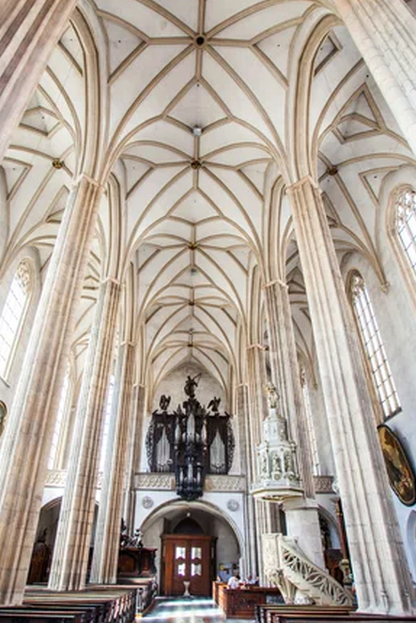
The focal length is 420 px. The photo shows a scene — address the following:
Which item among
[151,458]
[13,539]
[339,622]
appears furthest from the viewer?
[151,458]

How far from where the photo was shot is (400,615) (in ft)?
19.5

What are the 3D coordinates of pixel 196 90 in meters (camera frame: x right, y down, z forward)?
(-0.38, -6.84, 13.03)

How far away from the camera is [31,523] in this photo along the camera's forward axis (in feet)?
21.1

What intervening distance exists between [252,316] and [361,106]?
973cm

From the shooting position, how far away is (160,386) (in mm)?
28200

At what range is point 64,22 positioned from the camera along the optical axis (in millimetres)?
6852

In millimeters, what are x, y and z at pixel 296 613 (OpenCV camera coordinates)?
(1255, 4320, 6121)

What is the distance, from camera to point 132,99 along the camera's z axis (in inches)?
488

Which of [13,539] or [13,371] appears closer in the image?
[13,539]

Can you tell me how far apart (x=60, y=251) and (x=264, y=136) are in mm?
7457

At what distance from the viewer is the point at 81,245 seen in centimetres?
942

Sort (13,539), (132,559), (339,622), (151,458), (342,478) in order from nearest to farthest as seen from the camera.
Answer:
(339,622), (13,539), (342,478), (132,559), (151,458)

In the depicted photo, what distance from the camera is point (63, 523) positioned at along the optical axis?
982 centimetres

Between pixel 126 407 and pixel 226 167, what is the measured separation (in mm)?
9862

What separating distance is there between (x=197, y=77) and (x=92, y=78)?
3228 mm

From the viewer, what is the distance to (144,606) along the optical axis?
14.1m

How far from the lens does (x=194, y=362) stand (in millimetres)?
29032

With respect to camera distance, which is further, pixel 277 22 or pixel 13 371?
pixel 13 371

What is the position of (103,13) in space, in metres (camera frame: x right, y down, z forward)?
(-2.65, -7.53, 10.54)

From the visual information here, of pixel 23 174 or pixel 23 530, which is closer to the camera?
pixel 23 530

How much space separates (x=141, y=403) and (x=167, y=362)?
561cm

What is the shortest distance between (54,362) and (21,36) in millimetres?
5138
